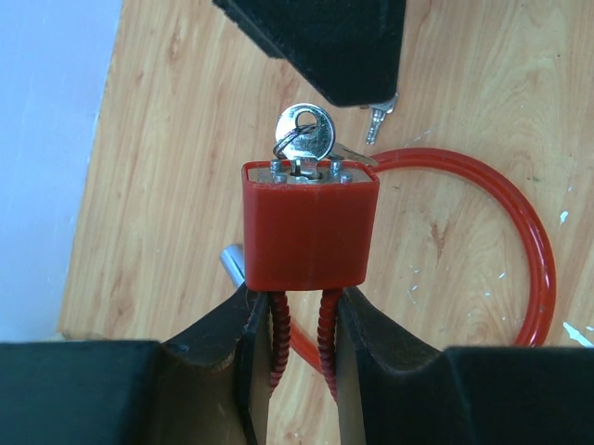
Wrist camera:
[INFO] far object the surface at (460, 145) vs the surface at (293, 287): The surface at (460, 145)
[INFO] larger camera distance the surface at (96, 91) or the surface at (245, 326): The surface at (96, 91)
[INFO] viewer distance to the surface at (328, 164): 10.1 centimeters
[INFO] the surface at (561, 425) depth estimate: 2.9 centimeters
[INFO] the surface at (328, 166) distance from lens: 10.1 centimeters
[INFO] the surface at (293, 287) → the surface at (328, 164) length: 3.3 centimeters
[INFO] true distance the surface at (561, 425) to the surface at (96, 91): 63.6 centimeters
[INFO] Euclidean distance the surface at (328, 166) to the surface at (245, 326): 4.3 centimeters
